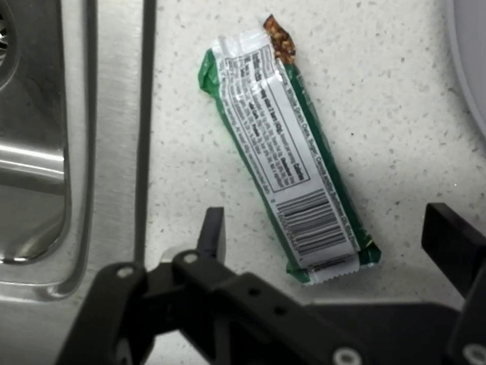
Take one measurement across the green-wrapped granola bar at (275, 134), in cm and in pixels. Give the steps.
Real span: about 13.3 cm
Edge pixels: (234, 36), (335, 276)
Span in the image = sqrt((335 - 234)^2 + (276 - 36)^2) = 260 px
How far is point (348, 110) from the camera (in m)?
0.185
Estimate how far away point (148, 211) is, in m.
0.218
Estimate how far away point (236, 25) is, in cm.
17.7
